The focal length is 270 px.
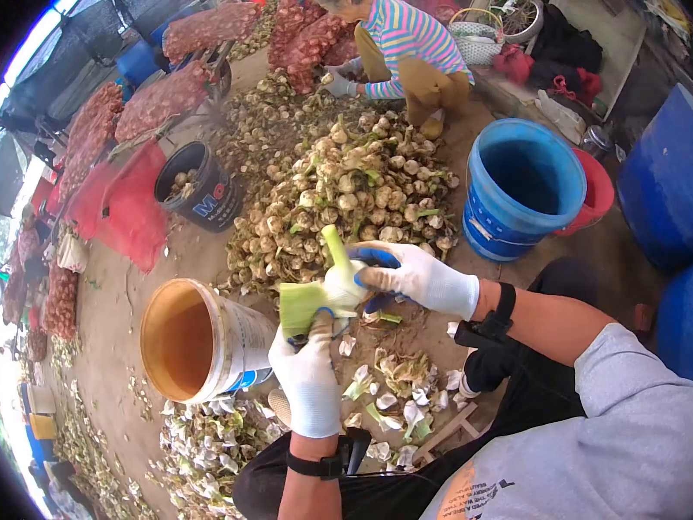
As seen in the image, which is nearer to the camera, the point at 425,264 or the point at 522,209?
the point at 425,264

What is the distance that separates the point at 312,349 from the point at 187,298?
53.0cm

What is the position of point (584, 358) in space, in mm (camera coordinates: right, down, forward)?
(291, 122, 215)

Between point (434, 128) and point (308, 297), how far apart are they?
1035 millimetres

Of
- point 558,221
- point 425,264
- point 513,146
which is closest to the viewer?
point 425,264

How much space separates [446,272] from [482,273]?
0.599 metres

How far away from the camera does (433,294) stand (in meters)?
0.288

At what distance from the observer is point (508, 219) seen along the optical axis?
1.729ft

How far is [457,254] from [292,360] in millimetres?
725

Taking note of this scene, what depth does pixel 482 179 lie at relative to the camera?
0.529 metres

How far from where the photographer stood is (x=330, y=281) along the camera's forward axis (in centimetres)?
34.1

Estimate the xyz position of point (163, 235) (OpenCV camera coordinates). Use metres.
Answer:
(-0.948, -0.133, 1.143)

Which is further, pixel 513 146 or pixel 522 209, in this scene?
pixel 513 146

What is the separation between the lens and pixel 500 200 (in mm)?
513

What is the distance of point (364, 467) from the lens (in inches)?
26.78

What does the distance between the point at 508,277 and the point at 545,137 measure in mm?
479

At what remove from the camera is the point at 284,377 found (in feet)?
0.899

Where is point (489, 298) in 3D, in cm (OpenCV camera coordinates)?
(16.7, 4.4, 27.9)

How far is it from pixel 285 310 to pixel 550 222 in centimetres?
59.1

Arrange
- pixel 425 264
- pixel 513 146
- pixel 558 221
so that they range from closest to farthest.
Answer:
pixel 425 264 < pixel 558 221 < pixel 513 146

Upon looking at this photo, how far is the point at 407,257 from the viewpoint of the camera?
12.25 inches

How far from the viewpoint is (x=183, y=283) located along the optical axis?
603 millimetres
